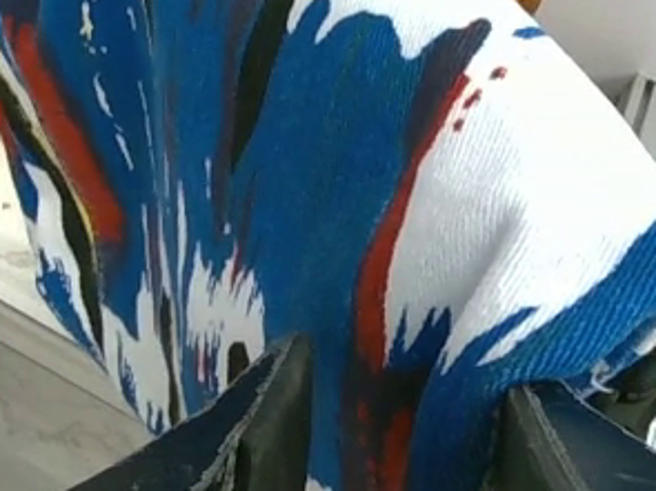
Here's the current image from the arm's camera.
Which is the more faraway one, the surface at 563,365 or the surface at 50,332? -> The surface at 50,332.
From where the camera is, is the surface at 432,256 the more distant one compared to the surface at 263,14? True or false? -> False.
The surface at 263,14 to the surface at 245,34, how far, in centimeters? -> Approximately 0.7 cm.
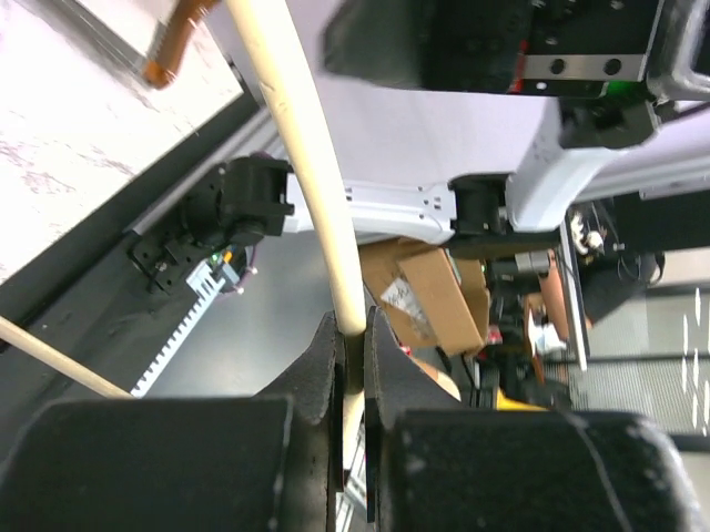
Which is the more faraway one, the surface at 495,422 or the surface at 566,196? -> The surface at 566,196.
From where the camera is, is the surface at 353,108 the more distant one compared to the surface at 345,354? True or false? -> True.
The surface at 570,106 to the surface at 495,422, how far, in centimeters? -> Approximately 33.5 cm.
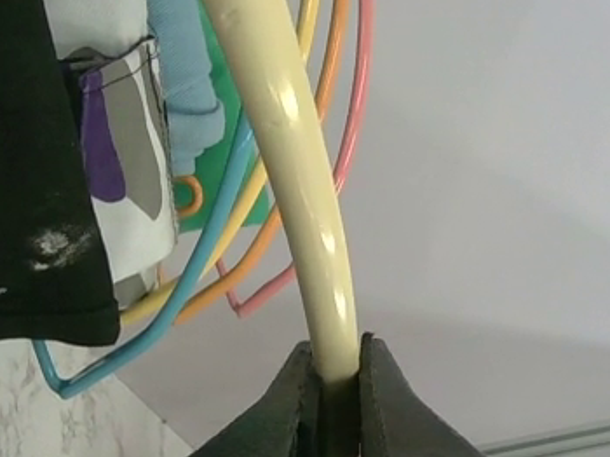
Which is the more faraway one, the surface at 197,115 or the surface at 271,272? -> The surface at 271,272.
From where the camera is, is the surface at 379,334 the more distant one compared to the surface at 164,102? True or false? -> True.
The surface at 197,115 to the surface at 98,109, how far, in centimeters? -> Approximately 7.1 cm.
